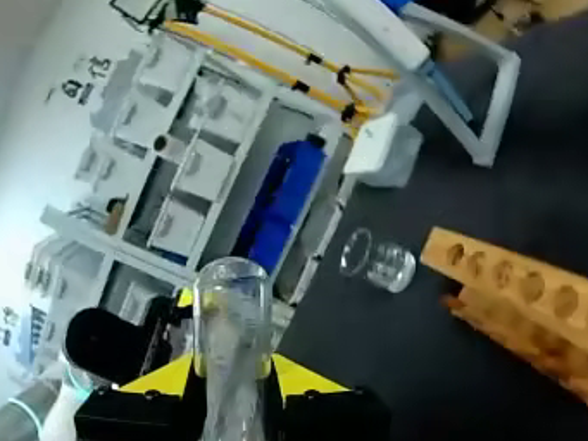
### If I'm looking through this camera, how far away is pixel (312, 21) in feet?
The depth is 7.6 ft.

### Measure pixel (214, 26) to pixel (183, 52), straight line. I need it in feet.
They're about 2.0 ft apart.

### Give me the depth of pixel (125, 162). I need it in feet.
About 5.9 ft.

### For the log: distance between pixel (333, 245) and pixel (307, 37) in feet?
About 6.7 ft.

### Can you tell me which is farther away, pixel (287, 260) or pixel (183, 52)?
Pixel (287, 260) is the more distant one.

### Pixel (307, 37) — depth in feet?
The camera is 7.6 ft from pixel (307, 37).

